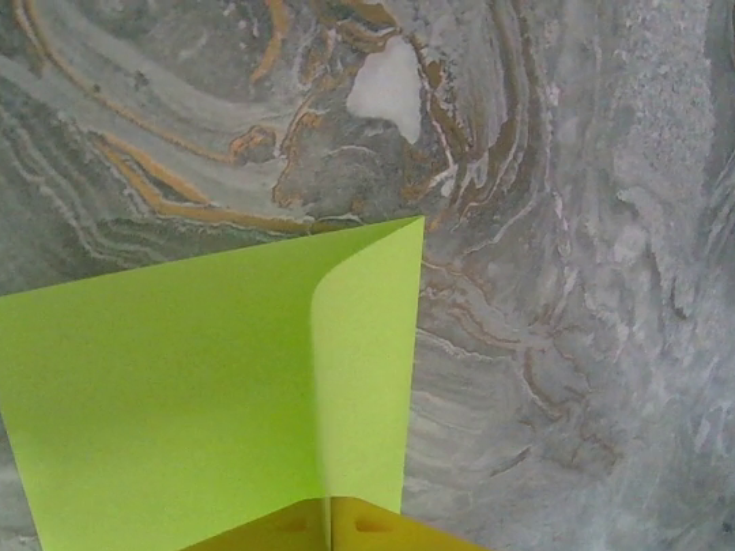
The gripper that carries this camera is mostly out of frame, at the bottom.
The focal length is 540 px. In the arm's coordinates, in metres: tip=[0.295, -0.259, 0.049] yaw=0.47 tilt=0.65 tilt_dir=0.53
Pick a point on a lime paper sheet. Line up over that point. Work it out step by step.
Lime paper sheet: pixel (188, 397)
Going straight down, the gripper lands at: (249, 451)
Offset right in the picture ≈ -0.011 m
Offset up in the picture ≈ 0.017 m
Picture right, in the arm's axes = (cos(yaw), sin(yaw)) = (cos(0.47), sin(0.47)) = (0.892, 0.453)
Picture up, in the arm's axes = (-sin(yaw), cos(yaw)) = (-0.453, 0.892)
Move = offset right × picture right + offset up × picture up = -0.011 × (0.892, 0.453) + 0.017 × (-0.453, 0.892) = (-0.018, 0.010) m
Target = tip + move = (0.295, -0.259) + (-0.018, 0.010) = (0.277, -0.249) m
Length of the move = √((-0.018)² + 0.010²) = 0.021 m
Lined up to begin with (within 0.02 m)? 0.021 ≥ 0.02, so no
